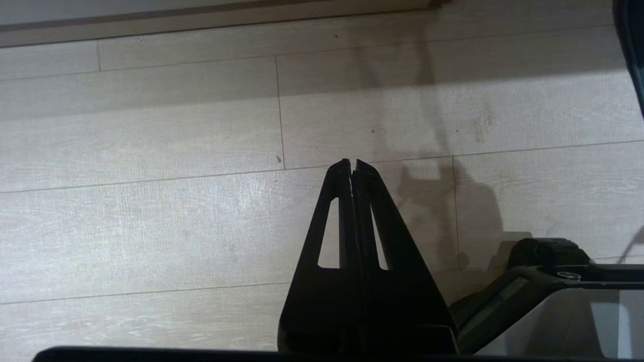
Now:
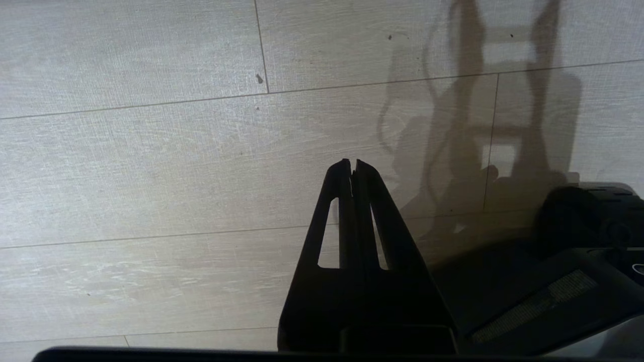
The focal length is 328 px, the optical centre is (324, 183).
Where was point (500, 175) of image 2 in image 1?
[468, 235]
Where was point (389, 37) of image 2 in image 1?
[372, 131]
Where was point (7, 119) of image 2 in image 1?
[85, 186]
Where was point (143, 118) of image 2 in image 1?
[187, 186]
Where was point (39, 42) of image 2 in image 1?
[127, 133]
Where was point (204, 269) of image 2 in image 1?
[215, 324]
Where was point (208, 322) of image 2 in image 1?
out of view
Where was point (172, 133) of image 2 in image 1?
[208, 198]
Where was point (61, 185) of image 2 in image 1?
[109, 241]
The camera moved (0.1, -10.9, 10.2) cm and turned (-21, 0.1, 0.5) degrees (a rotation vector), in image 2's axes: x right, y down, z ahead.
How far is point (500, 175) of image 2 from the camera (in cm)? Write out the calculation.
Same point in image 1: (468, 235)
Lens distortion: small
Without the rotation = (468, 235) rotated by (21, -0.1, -0.5) degrees = (469, 112)
Parallax in y = 112 - 175 = -63 px
Pixels from centre = 112 - 183 = -71 px
Depth = (focal length * move down - pixels from centre * move ahead) / parallax = (328 * (-10.9) - (-71) * 10.2) / (-63) = (-3575.2 - (-724.2)) / (-63) = -2851 / (-63) = 45.3 cm
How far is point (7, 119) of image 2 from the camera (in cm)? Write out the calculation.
Same point in image 1: (85, 186)
Lens distortion: small
Without the rotation = (85, 186) rotated by (21, -0.1, -0.5) degrees = (68, 63)
Parallax in x = 68 - 7 = 61 px
Pixels from centre = 68 - 324 = -256 px
Depth = (focal length * move right - pixels from centre * move ahead) / parallax = (328 * 0.1 - (-256) * 10.2) / 61 = (32.8 - (-2611.2)) / 61 = 2644 / 61 = 43.3 cm
